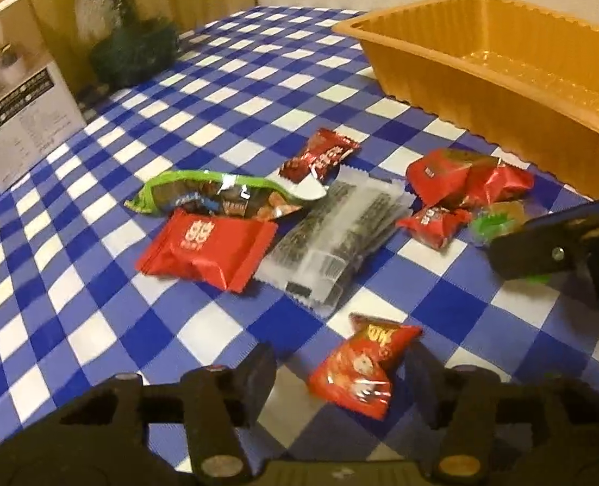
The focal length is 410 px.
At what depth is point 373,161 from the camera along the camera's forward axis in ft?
0.879

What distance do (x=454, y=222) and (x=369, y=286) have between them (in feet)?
0.187

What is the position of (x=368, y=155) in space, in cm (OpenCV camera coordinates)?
(4.7, -6.1, 27.3)

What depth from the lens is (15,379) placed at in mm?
195

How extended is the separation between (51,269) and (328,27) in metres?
0.444

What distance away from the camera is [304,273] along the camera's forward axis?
0.187 meters

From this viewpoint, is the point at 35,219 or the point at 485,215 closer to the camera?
the point at 485,215

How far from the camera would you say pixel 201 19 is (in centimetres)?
60.2

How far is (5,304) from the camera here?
242 millimetres

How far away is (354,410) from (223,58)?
17.97 inches

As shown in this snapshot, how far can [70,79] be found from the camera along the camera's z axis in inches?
19.24

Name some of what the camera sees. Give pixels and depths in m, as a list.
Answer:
- green pack (189, 191): 0.234 m
- small red snack pack (361, 367): 0.150 m

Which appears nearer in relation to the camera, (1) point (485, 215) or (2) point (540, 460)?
(2) point (540, 460)

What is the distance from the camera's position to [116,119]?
1.335 ft

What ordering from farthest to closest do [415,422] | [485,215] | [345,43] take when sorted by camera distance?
1. [345,43]
2. [485,215]
3. [415,422]

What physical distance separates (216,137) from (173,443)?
248mm

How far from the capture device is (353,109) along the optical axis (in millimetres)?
321

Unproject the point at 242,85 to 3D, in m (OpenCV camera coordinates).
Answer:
(-0.062, -0.163, 0.398)
